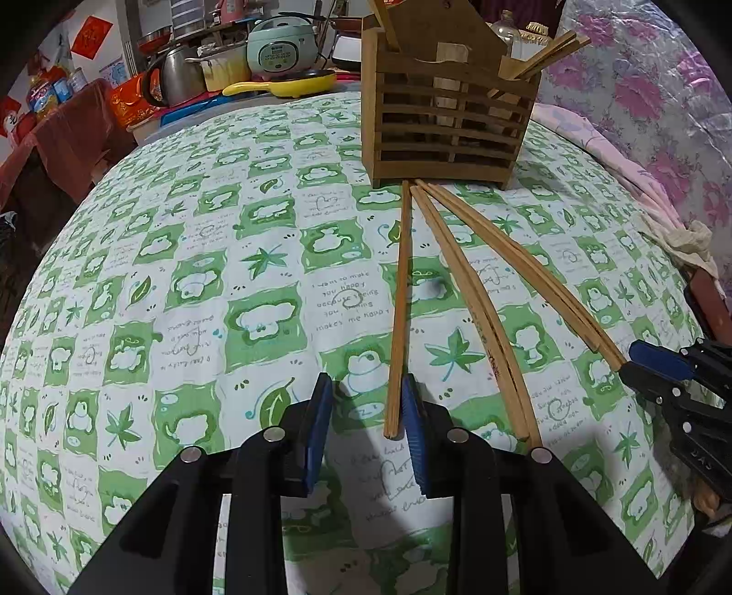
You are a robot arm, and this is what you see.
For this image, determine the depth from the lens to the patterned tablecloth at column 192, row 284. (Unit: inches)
6.1 inches
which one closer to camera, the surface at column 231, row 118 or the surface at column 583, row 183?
The surface at column 583, row 183
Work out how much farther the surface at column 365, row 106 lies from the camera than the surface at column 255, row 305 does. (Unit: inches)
1.7 inches
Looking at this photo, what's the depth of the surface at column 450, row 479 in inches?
2.5 inches
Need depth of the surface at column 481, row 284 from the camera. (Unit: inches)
6.3 inches
